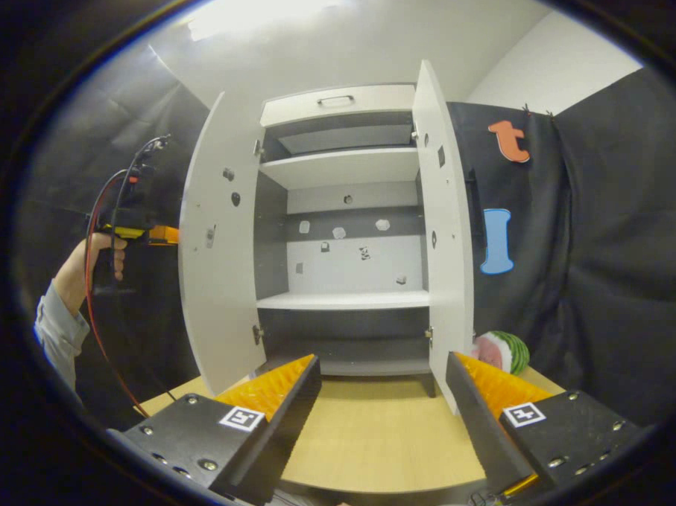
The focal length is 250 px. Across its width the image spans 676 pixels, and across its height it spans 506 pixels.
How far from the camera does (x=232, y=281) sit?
0.536 metres

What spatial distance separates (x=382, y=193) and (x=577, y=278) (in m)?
0.959

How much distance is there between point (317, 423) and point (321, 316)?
477 millimetres

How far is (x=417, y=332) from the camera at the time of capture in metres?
0.831

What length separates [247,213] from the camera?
610 mm

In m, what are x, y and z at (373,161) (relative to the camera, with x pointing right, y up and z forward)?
(0.093, 0.305, 0.651)

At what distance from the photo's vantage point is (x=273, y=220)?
0.792 m

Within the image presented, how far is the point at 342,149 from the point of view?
83.0cm

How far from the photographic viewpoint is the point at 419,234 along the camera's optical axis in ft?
2.654

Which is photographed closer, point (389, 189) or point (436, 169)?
point (436, 169)

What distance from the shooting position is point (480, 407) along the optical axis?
0.226ft

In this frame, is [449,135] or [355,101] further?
[355,101]

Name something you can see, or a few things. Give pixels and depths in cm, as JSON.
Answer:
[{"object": "shoe cabinet", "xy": [343, 232], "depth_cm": 87.9}, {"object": "tan floor", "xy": [373, 433], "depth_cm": 39.7}]

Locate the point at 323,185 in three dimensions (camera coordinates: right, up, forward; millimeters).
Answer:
(-63, 287, 869)

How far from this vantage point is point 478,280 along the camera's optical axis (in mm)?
841

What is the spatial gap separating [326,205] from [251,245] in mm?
370

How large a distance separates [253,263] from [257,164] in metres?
0.323

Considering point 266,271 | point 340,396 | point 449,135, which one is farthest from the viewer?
point 266,271
